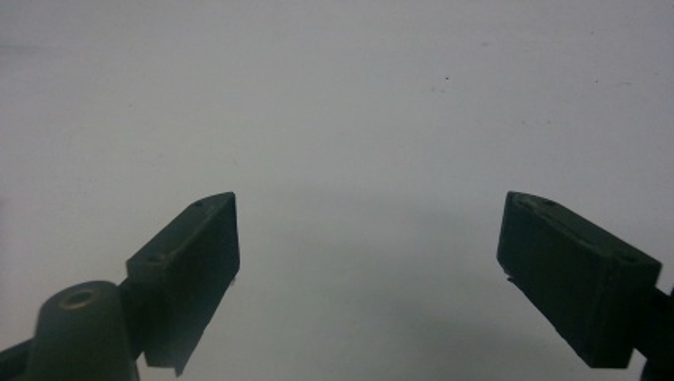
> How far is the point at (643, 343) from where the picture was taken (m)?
0.065 m
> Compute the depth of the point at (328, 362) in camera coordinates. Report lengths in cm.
13.0 cm
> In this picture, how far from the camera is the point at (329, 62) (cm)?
23.1 cm
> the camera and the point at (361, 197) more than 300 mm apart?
No
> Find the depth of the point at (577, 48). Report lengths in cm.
20.2 cm
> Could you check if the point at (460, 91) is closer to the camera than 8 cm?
No
